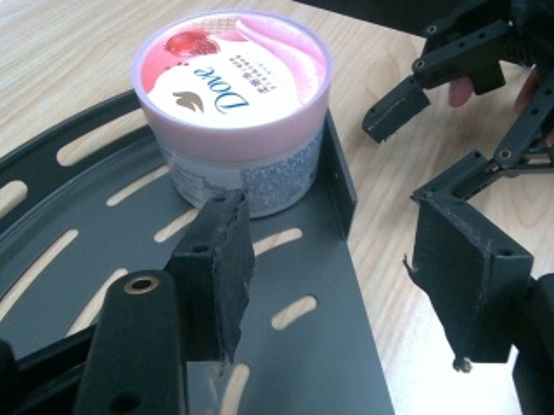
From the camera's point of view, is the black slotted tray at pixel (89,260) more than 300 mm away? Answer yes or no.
No.
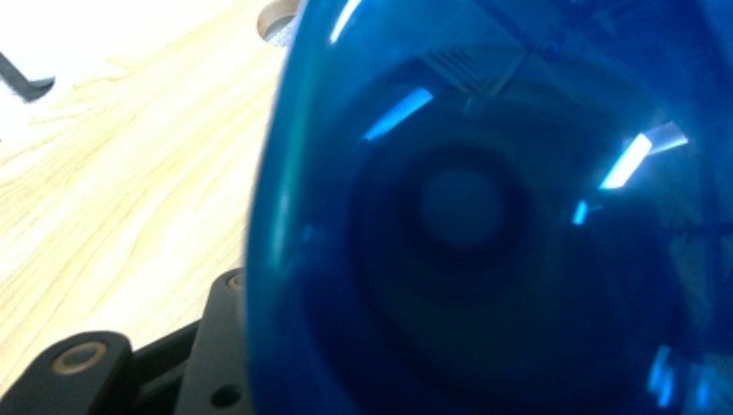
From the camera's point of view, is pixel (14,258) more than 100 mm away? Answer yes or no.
Yes.
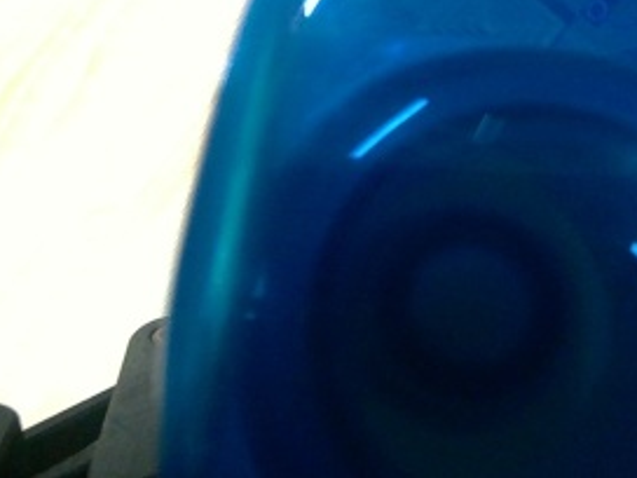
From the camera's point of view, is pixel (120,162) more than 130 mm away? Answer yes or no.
Yes.
